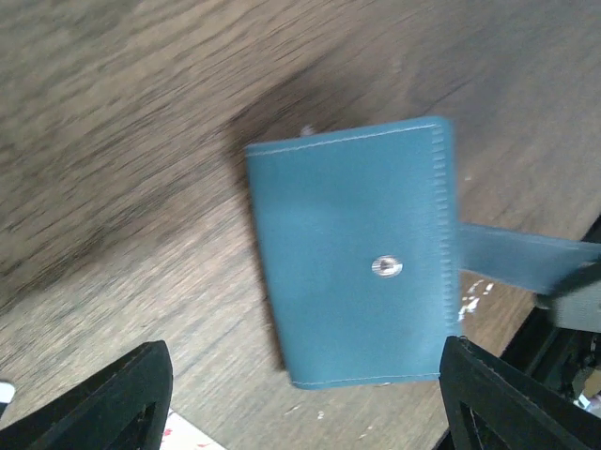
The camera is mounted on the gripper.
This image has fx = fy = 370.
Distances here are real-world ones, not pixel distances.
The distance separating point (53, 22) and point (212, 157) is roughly 60 mm.
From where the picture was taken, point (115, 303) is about 126 mm away.
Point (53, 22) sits 106 mm from the camera.
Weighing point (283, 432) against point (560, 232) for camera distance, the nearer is point (283, 432).
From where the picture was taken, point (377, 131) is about 127 mm away.
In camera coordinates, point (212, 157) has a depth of 137 mm.
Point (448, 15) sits 194 mm from the camera.
